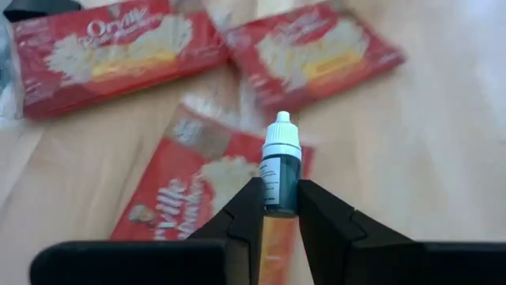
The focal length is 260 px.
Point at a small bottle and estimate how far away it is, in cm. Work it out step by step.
Position in the image: (281, 153)
Endpoints: (260, 164), (300, 164)
Size in the image = 300 - 260 = 40 px
Actual size: about 1.7 cm
Distance from the camera = focal length * actual size / size in the image = 260 * 1.7 / 40 = 11.1 cm
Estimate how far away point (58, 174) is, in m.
0.164
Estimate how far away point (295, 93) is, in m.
0.198
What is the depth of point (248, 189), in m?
0.092
